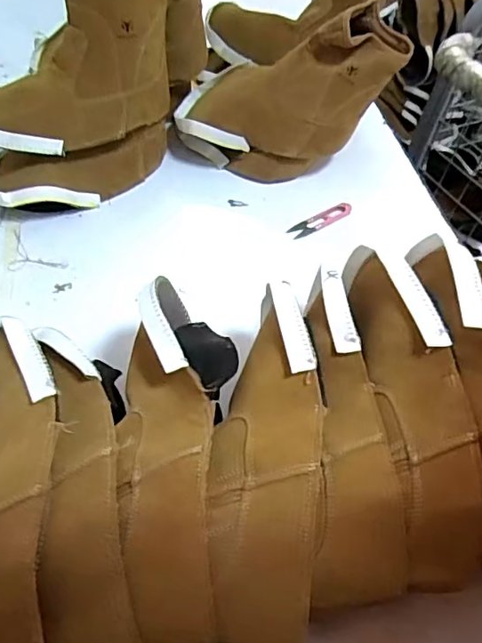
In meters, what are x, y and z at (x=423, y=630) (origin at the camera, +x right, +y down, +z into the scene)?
(0.139, 0.235, 0.424)

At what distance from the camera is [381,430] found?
401mm

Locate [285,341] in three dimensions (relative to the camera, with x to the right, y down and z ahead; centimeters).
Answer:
(3.4, 1.5, 41.5)

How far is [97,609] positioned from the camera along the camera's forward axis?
1.061 ft

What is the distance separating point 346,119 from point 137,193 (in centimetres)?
29.4

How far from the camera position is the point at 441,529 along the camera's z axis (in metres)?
0.378

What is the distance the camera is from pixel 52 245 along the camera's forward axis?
0.640 metres

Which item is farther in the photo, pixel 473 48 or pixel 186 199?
pixel 473 48

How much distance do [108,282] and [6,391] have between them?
9.37 inches

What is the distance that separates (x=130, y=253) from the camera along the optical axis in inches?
25.29

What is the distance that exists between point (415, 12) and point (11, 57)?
1216 millimetres

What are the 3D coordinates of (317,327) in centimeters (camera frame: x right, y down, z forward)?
(6.3, 0.5, 44.5)

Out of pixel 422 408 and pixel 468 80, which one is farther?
pixel 468 80

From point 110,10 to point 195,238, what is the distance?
0.283 m

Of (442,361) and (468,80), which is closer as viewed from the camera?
(442,361)

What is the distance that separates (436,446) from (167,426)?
19.3 cm

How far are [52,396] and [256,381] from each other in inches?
6.06

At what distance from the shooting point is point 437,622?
0.425 metres

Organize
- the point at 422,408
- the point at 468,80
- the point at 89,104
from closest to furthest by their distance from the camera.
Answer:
1. the point at 422,408
2. the point at 89,104
3. the point at 468,80

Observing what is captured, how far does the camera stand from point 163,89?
0.683 metres

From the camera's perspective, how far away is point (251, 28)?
2.712ft

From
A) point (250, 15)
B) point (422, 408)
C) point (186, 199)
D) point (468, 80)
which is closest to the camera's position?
point (422, 408)

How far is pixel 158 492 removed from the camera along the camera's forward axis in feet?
1.142
